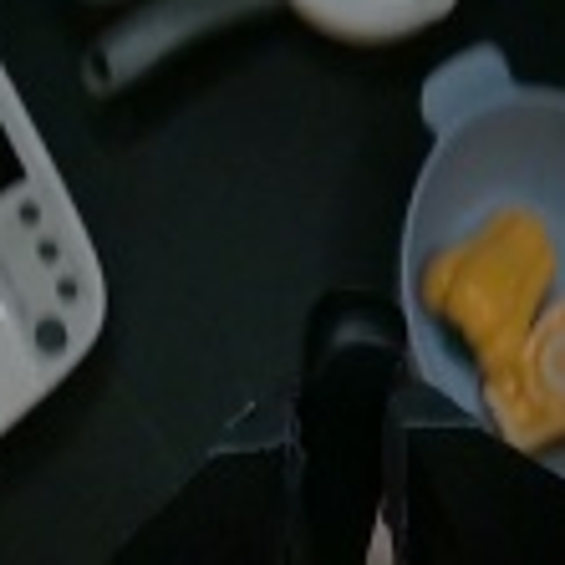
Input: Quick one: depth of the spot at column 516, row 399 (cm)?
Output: 35 cm
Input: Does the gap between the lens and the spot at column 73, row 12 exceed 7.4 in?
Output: yes
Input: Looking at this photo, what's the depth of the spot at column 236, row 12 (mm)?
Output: 381 mm
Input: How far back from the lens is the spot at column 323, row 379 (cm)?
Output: 12 cm
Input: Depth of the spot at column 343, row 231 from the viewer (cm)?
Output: 38 cm
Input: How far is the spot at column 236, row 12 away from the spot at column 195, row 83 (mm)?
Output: 33 mm
